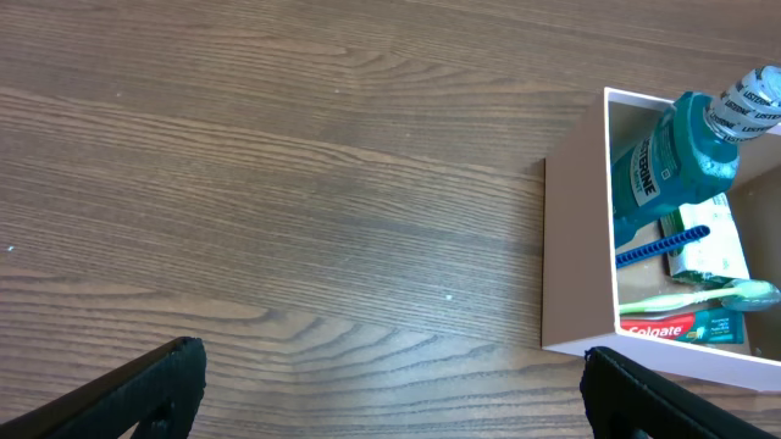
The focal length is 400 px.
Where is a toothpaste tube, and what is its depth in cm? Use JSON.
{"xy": [709, 324], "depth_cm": 32.7}
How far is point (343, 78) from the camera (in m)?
0.408
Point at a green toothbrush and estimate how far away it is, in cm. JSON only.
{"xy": [747, 294], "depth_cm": 31.9}
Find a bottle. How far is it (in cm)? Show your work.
Pixel: (676, 170)
Opposite edges: (660, 120), (728, 187)
Size in the image = sqrt((728 - 660)^2 + (187 - 120)^2) = 95 px
True size: about 6.3 cm
Depth = focal length * true size / size in the image = 400 * 6.3 / 95 = 26.5 cm
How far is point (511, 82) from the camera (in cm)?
42.7
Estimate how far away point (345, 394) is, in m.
0.294
